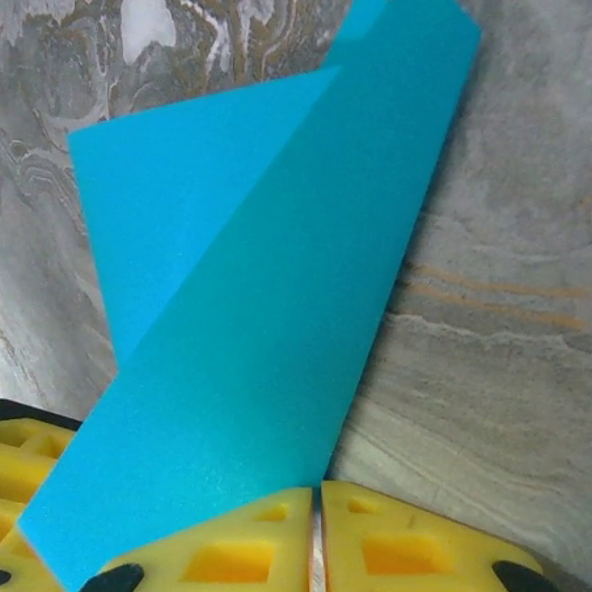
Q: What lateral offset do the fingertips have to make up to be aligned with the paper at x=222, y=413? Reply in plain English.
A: The off-center distance of the paper at x=222, y=413 from the gripper centerline is 0.016 meters to the left.
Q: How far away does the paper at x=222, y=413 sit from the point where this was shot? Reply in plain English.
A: In camera coordinates, the paper at x=222, y=413 has a depth of 0.084 meters.
